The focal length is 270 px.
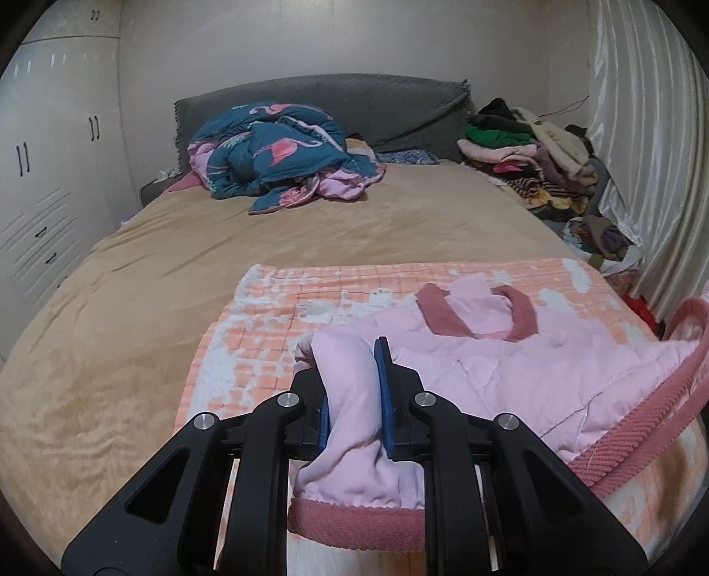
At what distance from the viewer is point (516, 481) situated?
0.043 metres

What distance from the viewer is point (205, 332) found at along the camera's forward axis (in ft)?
1.473

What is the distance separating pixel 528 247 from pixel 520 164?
941 mm

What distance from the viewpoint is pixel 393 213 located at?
0.891m

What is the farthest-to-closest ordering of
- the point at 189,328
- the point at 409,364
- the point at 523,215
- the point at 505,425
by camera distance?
1. the point at 523,215
2. the point at 189,328
3. the point at 409,364
4. the point at 505,425

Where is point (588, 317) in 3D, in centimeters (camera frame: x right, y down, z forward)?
(54.4, 8.2, 45.7)

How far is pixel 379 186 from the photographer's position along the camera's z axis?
1150mm

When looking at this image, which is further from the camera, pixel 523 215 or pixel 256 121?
pixel 256 121

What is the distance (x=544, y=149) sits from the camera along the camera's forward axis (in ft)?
4.029

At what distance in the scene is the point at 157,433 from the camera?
277 millimetres

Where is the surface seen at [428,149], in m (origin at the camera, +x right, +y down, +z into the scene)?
(0.519, -0.935, 1.703)

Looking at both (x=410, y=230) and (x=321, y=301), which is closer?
(x=321, y=301)

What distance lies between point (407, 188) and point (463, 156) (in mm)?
938

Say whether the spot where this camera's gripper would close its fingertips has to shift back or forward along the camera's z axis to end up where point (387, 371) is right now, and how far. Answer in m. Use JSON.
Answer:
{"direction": "back", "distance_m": 0.035}

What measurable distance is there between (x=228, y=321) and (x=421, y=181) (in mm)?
1092

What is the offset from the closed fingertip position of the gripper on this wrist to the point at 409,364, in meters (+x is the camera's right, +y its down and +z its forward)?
(0.037, 0.020, 0.043)

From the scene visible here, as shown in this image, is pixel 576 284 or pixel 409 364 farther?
pixel 576 284

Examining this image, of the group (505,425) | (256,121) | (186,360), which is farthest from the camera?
(256,121)

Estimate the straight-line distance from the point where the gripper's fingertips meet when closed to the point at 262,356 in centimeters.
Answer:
32.3

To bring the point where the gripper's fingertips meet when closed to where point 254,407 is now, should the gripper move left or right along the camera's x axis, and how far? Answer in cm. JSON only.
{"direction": "left", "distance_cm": 13.9}

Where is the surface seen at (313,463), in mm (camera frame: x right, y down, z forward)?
(-12, 53, 67)

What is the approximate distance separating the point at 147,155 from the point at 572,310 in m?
2.902

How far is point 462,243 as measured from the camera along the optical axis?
729mm

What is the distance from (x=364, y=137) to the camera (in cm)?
166.2

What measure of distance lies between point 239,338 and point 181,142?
1922 mm

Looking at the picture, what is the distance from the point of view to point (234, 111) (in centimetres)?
116.1

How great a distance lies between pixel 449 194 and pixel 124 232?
1462 mm
